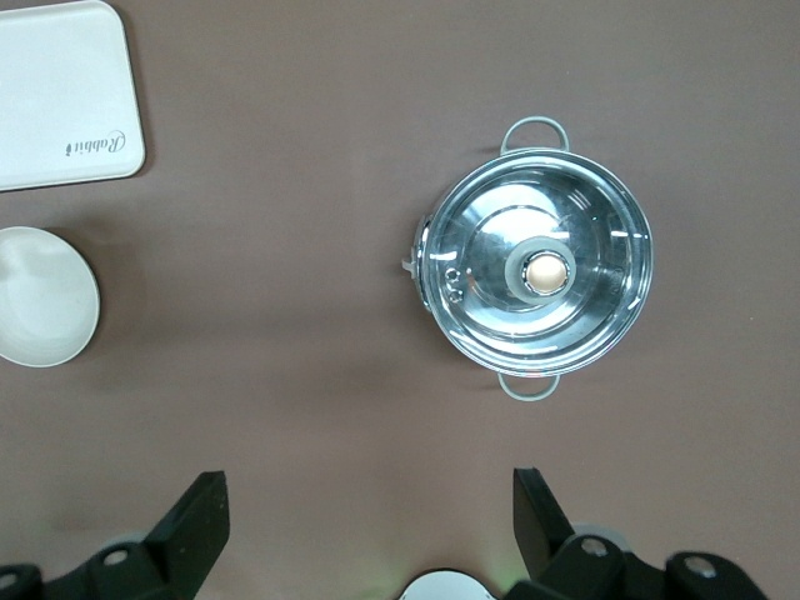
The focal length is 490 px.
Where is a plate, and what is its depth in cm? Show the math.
Position in the image: (48, 286)
Edge pixels: (50, 234), (50, 365)
Size in pixels = 365 − 234 = 131 px
Physical size ≈ 18.3 cm
Depth = focal length × physical size ÷ size in pixels = 490 × 18.3 ÷ 131 = 68.5 cm
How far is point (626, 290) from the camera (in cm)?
52.1
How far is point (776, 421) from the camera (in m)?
0.644
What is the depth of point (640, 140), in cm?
60.2
